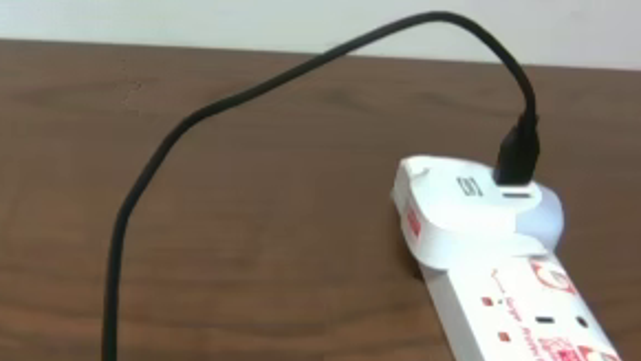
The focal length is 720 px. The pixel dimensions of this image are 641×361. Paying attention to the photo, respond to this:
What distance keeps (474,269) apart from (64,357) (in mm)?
189

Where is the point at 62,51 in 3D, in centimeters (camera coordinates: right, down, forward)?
(-20.9, -10.6, 56.0)

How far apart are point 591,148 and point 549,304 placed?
231 millimetres

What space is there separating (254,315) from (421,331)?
78 millimetres

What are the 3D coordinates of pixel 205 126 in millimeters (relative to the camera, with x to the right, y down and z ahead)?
(-79, -37, 486)

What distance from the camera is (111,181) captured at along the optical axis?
417mm

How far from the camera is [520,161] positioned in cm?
36.7

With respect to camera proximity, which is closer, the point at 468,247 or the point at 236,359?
the point at 236,359

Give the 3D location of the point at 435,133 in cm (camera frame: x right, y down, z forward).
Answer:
(7.5, -3.1, 51.8)

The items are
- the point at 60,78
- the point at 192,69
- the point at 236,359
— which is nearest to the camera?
the point at 236,359

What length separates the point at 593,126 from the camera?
559 mm

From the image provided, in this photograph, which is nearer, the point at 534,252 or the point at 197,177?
the point at 534,252

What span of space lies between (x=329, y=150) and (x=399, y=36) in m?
0.183

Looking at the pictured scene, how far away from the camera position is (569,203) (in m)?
0.464

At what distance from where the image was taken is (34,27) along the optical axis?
22.41 inches

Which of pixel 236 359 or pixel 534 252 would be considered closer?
pixel 236 359

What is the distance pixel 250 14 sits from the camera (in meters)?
0.591

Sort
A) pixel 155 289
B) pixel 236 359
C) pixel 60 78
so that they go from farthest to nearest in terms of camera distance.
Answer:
pixel 60 78 > pixel 155 289 > pixel 236 359

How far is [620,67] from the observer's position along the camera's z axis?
0.659 m

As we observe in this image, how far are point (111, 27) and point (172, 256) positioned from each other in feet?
0.945

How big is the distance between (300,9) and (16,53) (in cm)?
23.2

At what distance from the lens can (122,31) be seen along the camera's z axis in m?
0.583

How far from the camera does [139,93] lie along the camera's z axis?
1.695ft
